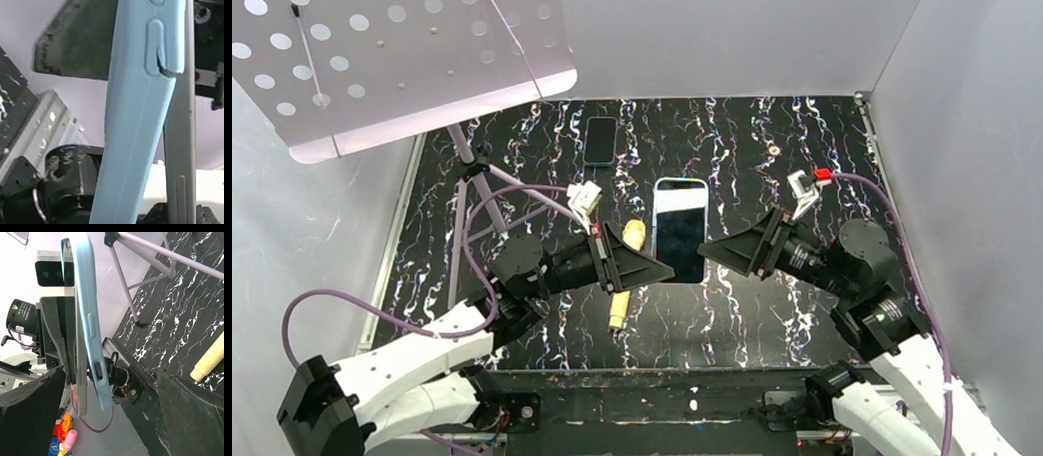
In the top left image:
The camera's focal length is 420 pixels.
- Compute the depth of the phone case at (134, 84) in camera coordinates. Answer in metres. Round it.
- Approximately 0.10m
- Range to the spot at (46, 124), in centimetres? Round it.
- Approximately 71cm
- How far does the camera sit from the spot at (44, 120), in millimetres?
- Approximately 712mm
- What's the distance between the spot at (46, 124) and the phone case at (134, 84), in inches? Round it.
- Approximately 25in
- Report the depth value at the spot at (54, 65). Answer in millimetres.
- Approximately 193mm
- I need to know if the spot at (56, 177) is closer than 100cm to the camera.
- Yes
